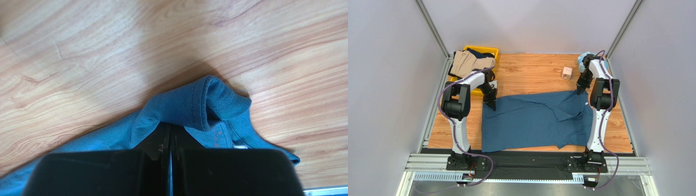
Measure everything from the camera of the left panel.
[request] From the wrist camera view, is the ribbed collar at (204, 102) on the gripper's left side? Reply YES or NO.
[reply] NO
